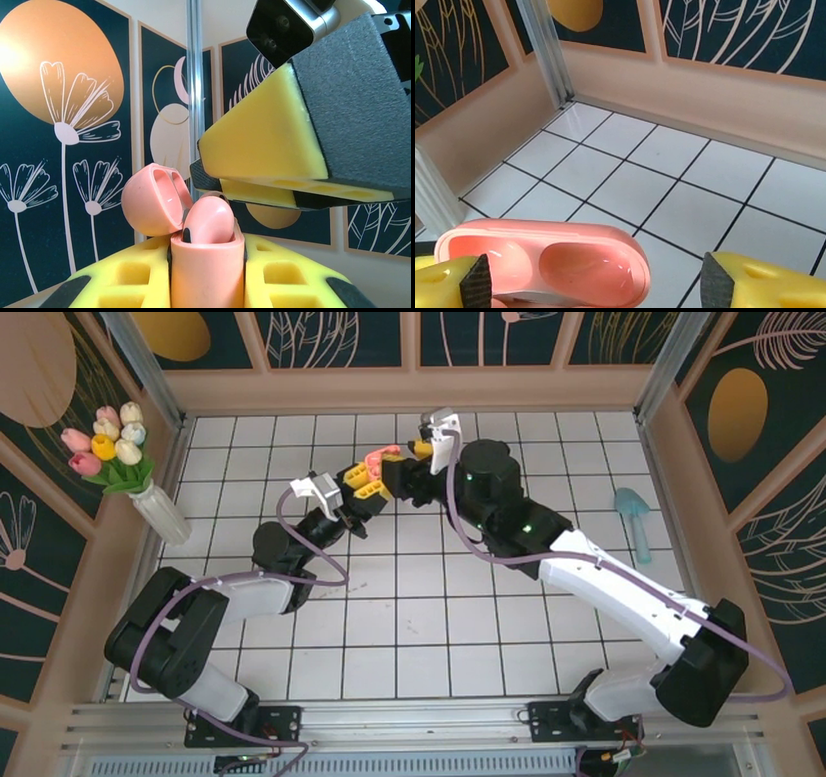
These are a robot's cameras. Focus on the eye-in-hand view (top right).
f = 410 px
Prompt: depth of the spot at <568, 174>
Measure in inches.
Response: 25.9 inches

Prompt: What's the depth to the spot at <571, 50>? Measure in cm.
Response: 80.0 centimeters

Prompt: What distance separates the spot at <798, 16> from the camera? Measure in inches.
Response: 19.3 inches

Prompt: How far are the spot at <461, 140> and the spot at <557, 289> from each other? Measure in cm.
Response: 68.1 centimeters

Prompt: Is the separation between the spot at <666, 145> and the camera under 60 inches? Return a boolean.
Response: True

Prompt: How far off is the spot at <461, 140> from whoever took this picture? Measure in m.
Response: 0.727 meters

